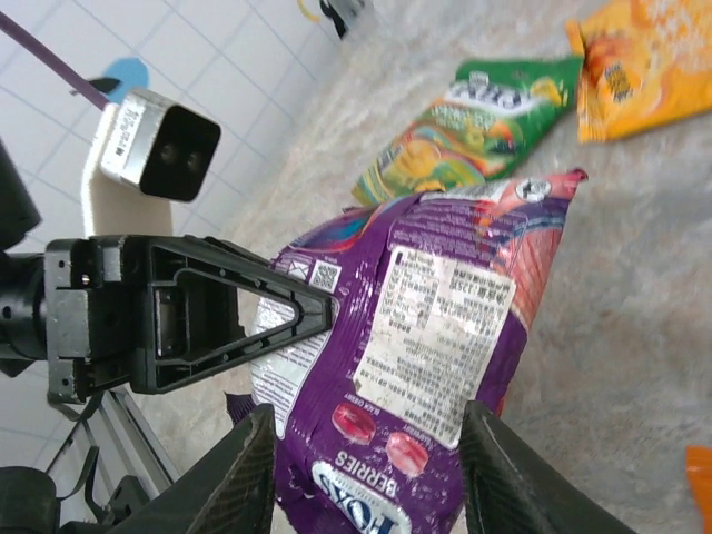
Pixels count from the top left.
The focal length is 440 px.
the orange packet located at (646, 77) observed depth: 0.25 metres
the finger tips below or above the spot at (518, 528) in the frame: above
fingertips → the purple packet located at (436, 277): 0.07 metres
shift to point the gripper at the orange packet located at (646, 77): 0.16 metres to the right; 0.06 metres up
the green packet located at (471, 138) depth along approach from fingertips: 0.25 metres
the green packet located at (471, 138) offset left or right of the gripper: 0.07 metres to the right
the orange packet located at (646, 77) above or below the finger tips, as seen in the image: above
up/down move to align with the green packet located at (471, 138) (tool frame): 0.02 metres up
